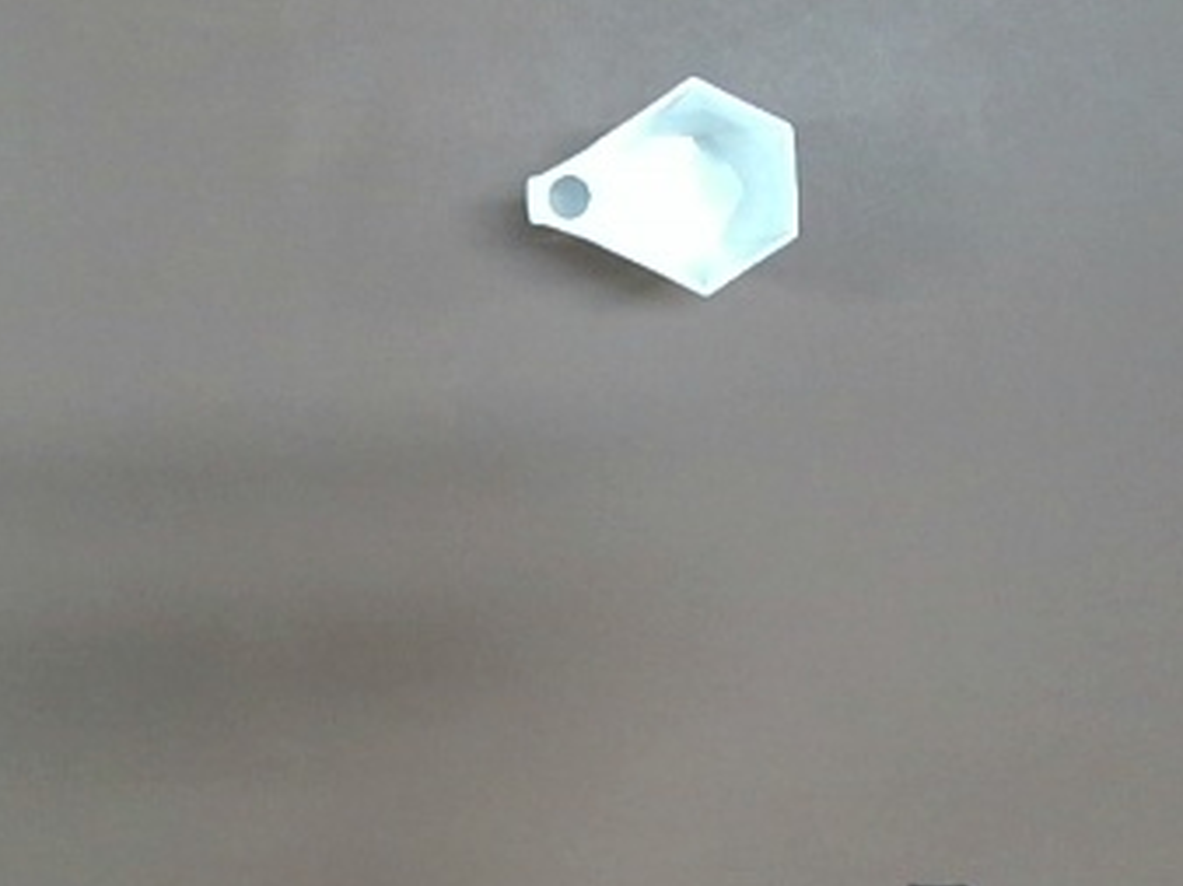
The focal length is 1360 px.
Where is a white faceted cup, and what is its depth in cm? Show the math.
Pixel: (680, 194)
Endpoints: (604, 247), (793, 127)
Size in pixels = √((793 - 604)² + (247 - 127)²) = 224 px
True size ≈ 10.0 cm
Depth = focal length · true size / size in pixels = 1360 · 10.0 / 224 = 60.7 cm
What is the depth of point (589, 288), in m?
0.644
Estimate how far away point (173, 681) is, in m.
0.674
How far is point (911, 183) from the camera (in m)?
0.636
